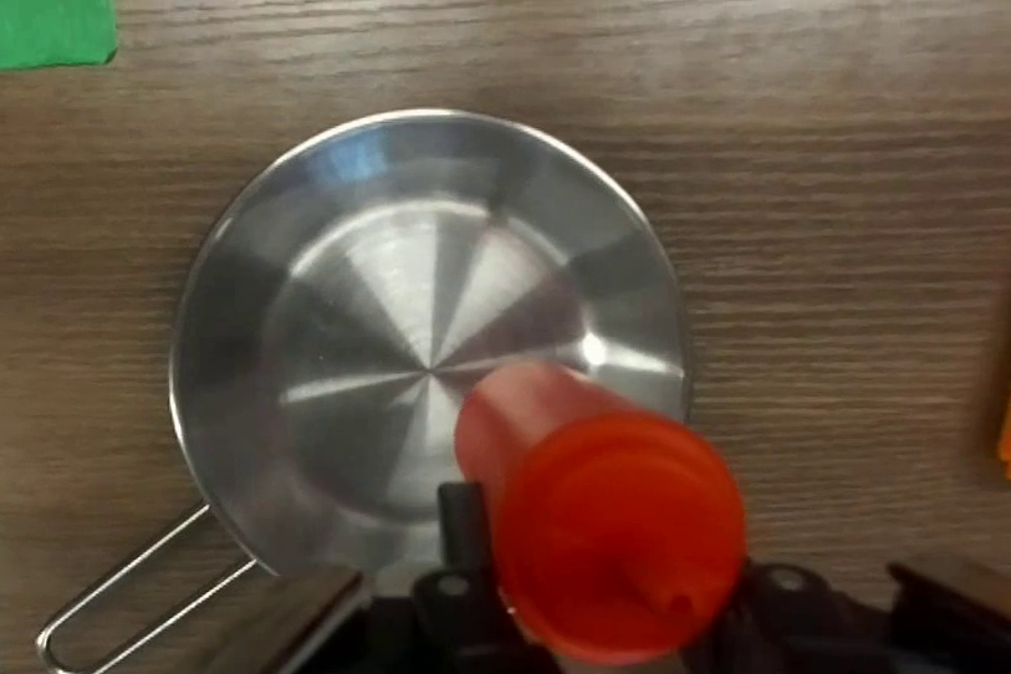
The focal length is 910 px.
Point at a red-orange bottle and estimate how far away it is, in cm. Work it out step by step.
Position in the image: (616, 510)
Endpoints: (492, 541), (724, 462)
Size in the image = √((724 − 492)² + (541 − 462)²) = 245 px
True size ≈ 3.5 cm
Distance = focal length × true size ÷ size in the image = 910 × 3.5 ÷ 245 = 13.0 cm
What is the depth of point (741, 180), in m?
0.250
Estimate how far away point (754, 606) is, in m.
0.129
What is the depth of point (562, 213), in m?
0.241
